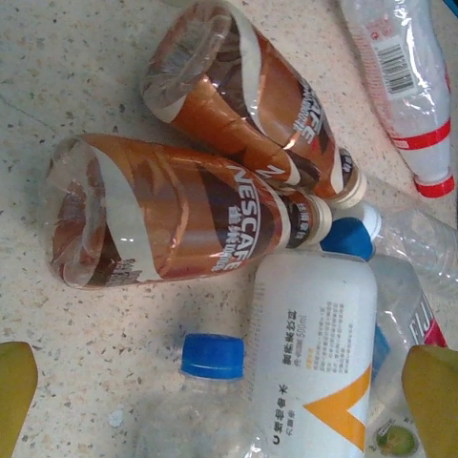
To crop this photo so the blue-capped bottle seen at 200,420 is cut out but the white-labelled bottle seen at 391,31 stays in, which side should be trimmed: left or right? Left
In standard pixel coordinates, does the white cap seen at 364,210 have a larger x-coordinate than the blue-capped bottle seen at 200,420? Yes
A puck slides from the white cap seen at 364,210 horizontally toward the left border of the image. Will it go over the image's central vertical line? Yes
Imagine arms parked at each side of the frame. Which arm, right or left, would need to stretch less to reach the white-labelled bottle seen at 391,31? Right
